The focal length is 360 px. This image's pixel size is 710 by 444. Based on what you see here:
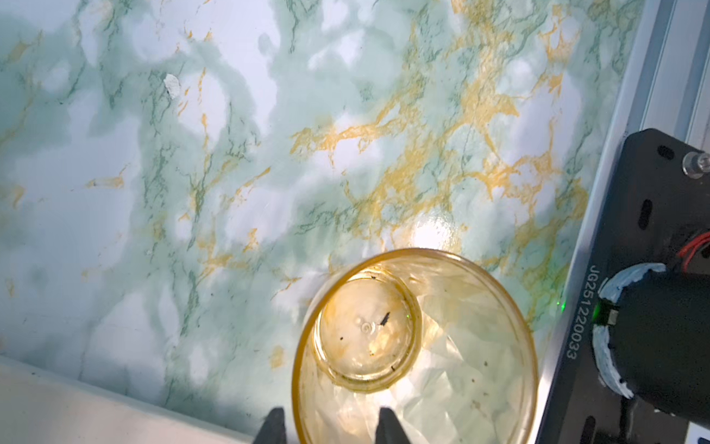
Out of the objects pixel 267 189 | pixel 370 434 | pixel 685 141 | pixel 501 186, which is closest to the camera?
pixel 370 434

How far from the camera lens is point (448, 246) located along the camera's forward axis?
0.193 metres

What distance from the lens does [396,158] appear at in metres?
0.190

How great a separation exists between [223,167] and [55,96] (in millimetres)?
83

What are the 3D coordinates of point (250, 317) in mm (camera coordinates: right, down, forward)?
(-50, 42, 172)

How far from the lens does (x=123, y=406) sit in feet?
0.510

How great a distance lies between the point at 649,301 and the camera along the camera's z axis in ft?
0.582

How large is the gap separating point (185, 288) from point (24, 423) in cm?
8.3

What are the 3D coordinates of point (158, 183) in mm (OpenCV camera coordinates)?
(-93, -17, 167)

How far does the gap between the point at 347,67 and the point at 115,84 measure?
0.371ft

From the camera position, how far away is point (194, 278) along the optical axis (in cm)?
16.8

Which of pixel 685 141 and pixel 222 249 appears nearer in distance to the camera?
pixel 222 249

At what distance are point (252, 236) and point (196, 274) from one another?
0.103 feet

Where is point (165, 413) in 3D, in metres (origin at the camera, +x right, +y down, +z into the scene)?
(-0.084, 0.079, 0.157)

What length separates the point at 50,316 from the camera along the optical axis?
0.154 m

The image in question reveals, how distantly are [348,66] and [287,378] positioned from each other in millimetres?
149

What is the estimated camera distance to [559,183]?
0.207 metres

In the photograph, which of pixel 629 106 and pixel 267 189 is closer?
pixel 267 189

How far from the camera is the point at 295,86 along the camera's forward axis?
0.597ft

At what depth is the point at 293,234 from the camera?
178 millimetres

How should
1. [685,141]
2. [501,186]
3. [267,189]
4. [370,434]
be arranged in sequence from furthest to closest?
[685,141]
[501,186]
[267,189]
[370,434]

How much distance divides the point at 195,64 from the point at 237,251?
3.48 inches

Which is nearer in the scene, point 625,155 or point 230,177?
point 230,177
